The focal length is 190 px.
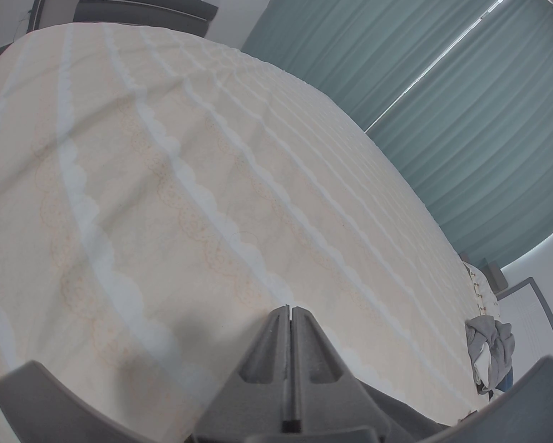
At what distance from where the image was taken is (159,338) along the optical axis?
0.247ft

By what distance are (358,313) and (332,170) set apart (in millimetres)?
226

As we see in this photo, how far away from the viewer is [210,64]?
29.5 cm

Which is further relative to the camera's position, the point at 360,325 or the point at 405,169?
the point at 405,169

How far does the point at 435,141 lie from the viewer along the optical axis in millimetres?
989

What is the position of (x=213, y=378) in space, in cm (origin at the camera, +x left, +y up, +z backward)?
(3.4, -8.1, -7.7)

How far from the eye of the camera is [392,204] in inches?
16.42

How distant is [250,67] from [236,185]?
468 mm

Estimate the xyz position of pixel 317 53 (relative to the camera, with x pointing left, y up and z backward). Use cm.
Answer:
(-32.8, 141.6, -119.6)

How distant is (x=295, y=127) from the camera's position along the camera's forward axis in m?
0.32

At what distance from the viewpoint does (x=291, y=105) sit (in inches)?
15.54

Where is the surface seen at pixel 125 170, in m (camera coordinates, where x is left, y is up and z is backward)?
(0.107, 0.035, -0.108)

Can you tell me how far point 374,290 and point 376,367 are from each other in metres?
0.09

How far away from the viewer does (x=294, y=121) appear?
1.113 ft

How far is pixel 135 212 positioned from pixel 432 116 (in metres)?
1.62

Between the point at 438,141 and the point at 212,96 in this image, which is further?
the point at 438,141

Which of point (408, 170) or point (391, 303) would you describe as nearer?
point (391, 303)

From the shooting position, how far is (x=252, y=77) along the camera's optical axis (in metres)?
0.37

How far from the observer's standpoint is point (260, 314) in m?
0.11

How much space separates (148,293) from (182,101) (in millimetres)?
207

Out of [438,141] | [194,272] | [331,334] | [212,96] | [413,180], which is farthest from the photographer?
[413,180]

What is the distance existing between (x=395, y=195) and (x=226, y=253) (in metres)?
0.56

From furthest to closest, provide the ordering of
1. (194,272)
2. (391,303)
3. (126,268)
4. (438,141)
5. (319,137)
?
(438,141) > (319,137) > (391,303) > (194,272) > (126,268)
